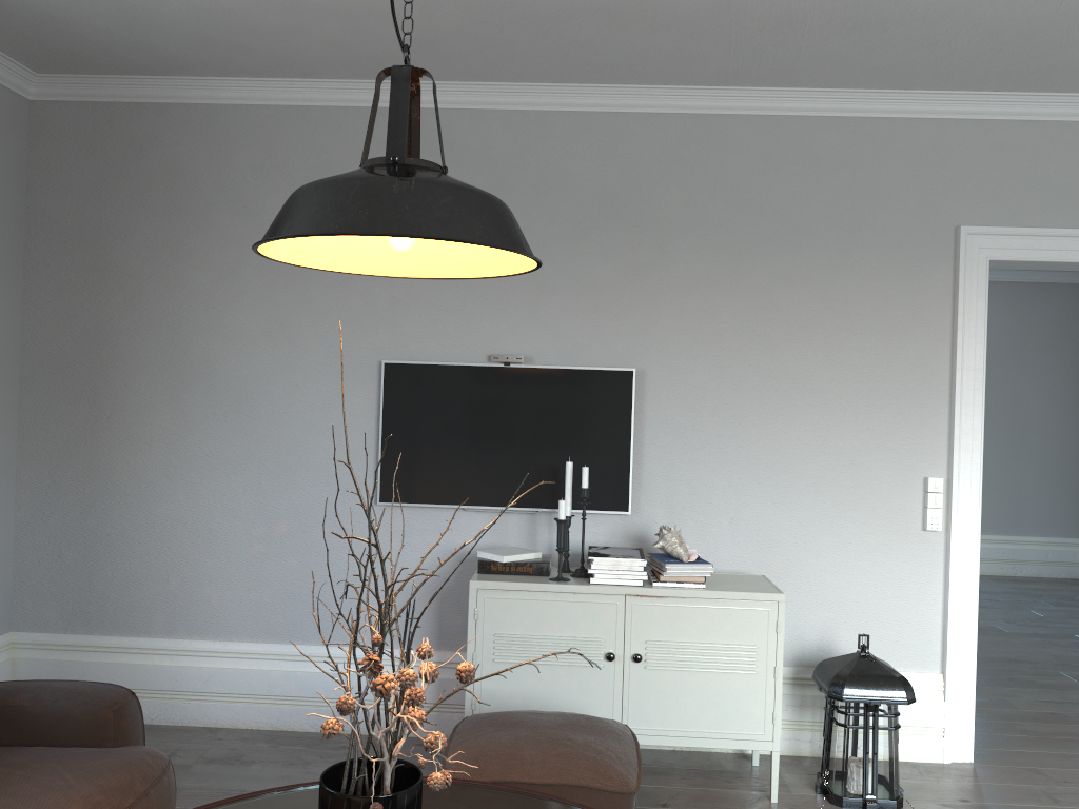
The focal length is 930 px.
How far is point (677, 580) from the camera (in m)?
3.557
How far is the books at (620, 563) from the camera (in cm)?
357.4
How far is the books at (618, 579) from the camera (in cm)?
357.9
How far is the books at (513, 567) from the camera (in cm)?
367.5
